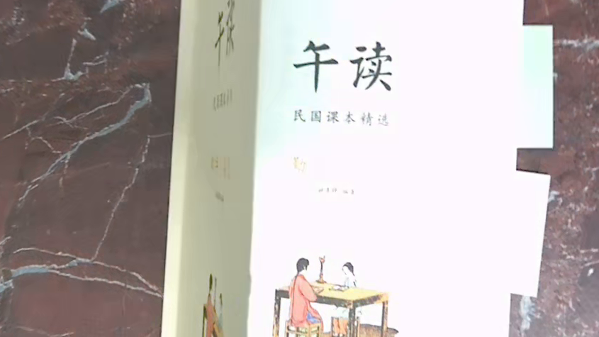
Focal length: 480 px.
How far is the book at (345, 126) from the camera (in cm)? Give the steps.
True span ≈ 17.6 cm
Edge pixels: (175, 116), (551, 139)
Span in the image = sqrt((551 - 175)^2 + (139 - 116)^2) = 377 px
Distance = focal length * true span / span in the image = 480 * 17.6 / 377 = 22.4 cm
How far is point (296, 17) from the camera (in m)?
0.23
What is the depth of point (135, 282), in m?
0.25
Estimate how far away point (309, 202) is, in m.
0.23
